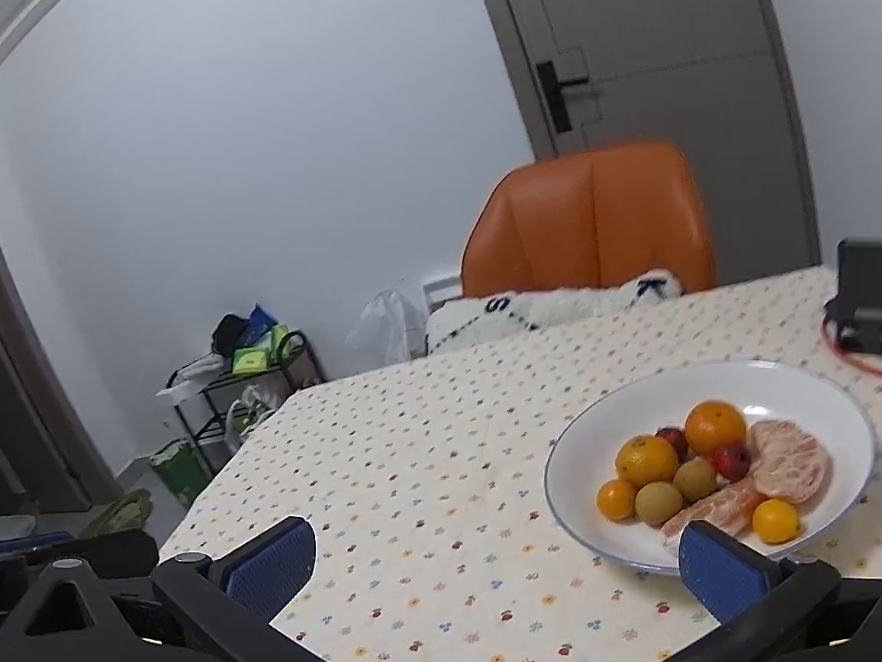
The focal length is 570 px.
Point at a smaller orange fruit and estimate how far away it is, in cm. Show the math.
Location: (645, 460)
Opposite edges: (615, 467), (676, 453)
Apparent span = √((676 − 615)² + (467 − 453)²) = 63 px
True span ≈ 4.0 cm
Distance from the camera = focal length × true span ÷ apparent span = 570 × 4.0 ÷ 63 = 36.2 cm
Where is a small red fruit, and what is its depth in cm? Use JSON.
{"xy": [729, 460], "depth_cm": 32.0}
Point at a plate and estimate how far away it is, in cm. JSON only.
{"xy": [767, 390], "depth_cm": 37.4}
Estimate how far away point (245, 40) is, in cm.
159.9
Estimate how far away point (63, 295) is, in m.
2.157
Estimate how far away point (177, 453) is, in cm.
208.4
